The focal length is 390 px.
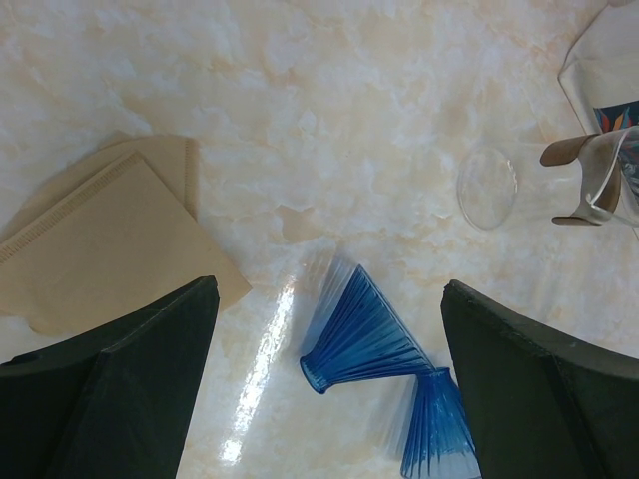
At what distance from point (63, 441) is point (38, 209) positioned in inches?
8.13

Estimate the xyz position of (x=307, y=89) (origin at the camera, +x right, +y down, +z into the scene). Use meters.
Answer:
(-0.014, -0.116, 0.298)

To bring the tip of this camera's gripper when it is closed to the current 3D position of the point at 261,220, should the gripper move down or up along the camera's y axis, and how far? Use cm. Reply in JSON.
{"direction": "up", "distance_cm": 3.4}

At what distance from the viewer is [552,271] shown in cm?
45.2

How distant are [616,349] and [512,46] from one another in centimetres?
42.4

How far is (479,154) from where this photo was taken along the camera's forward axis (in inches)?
15.24

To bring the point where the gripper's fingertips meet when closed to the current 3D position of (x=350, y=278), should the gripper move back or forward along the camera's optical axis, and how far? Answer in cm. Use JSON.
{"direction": "forward", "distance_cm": 14.4}

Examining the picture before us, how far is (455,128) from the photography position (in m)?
0.371

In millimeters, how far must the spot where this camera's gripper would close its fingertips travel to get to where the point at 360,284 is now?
129

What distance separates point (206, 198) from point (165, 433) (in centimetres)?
18.7

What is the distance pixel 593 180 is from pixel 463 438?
237 mm

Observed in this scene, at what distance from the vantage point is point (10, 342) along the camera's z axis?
0.221m

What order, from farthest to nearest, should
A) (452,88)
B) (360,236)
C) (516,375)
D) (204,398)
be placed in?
1. (452,88)
2. (360,236)
3. (204,398)
4. (516,375)

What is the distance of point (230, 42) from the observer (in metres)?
0.270

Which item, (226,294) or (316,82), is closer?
(226,294)

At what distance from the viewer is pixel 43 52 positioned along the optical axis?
0.222 metres

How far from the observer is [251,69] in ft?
0.911

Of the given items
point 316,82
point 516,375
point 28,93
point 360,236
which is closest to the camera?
point 516,375

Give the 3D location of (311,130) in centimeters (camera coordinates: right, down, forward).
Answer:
(-1.1, -8.5, 30.2)

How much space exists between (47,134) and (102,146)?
28 mm

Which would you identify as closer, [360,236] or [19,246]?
[19,246]

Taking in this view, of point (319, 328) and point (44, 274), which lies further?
point (319, 328)

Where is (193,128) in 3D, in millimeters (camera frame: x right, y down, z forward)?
(-89, -75, 262)

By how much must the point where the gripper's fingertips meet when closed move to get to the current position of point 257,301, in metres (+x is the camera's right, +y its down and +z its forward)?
(-0.051, 0.026, 0.139)

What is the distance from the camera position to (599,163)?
0.274 m

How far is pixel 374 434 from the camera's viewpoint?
0.344 metres

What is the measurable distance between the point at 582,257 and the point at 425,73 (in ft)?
1.030
